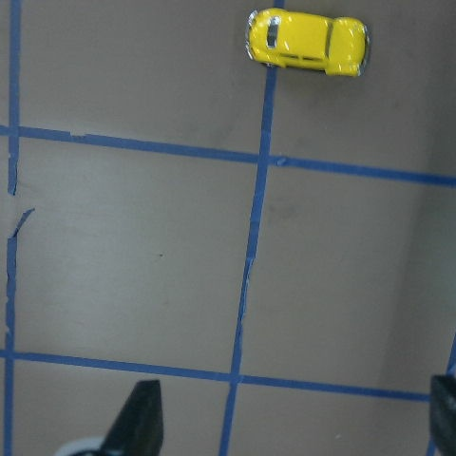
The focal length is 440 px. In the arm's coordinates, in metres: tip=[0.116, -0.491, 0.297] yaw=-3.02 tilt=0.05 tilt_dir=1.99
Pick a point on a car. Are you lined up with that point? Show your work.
Car: pixel (284, 38)
Spot straight below the gripper: (268, 243)
Error right in the picture ≈ 0.016 m
Error up in the picture ≈ 0.195 m
Picture right, in the arm's axes = (cos(yaw), sin(yaw)) = (cos(-3.02), sin(-3.02)) = (-0.993, -0.121)
Picture up, in the arm's axes = (-sin(yaw), cos(yaw)) = (0.121, -0.993)
Move = error right · picture right + error up · picture up = 0.016 · (-0.993, -0.121) + 0.195 · (0.121, -0.993) = (0.008, -0.196) m
New position = tip + move = (0.116, -0.491) + (0.008, -0.196) = (0.124, -0.687) m
Length of the move = √(0.008² + (-0.196)²) = 0.196 m
Lined up (within 0.02 m)? 0.196 ≥ 0.02, so no
